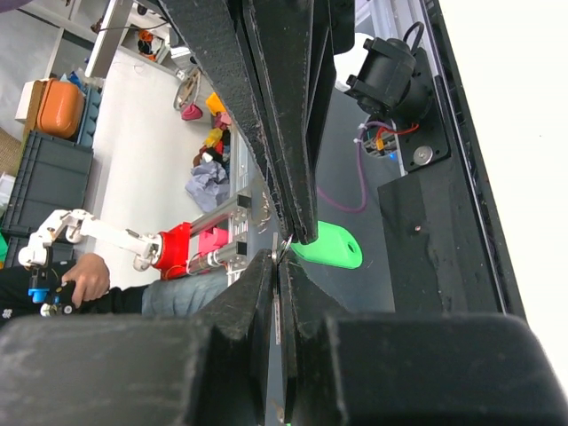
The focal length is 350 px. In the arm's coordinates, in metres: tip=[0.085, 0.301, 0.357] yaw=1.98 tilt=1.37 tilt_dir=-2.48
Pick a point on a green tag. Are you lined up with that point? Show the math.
Green tag: pixel (335, 248)
Where the gripper would land, going straight down: (541, 312)
Offset right in the image: about 0.010 m, after correcting for the viewing angle (in raw pixels, the point is left of the landing spot)
Offset up in the image: about 0.006 m
Image right, in the arm's axes = (cos(yaw), sin(yaw)) = (cos(1.98), sin(1.98)) = (-0.398, 0.917)
Image up, in the arm's axes = (-sin(yaw), cos(yaw)) = (-0.917, -0.398)
Move = offset right * image right + offset up * image up = 0.010 * (-0.398, 0.917) + 0.006 * (-0.917, -0.398) = (-0.009, 0.007) m
Goal = tip + move = (0.085, 0.301) + (-0.009, 0.007) = (0.076, 0.308) m
Distance to move = sqrt((-0.009)^2 + 0.007^2) = 0.011 m
Lined up (within 0.02 m)? 0.011 < 0.02, so yes
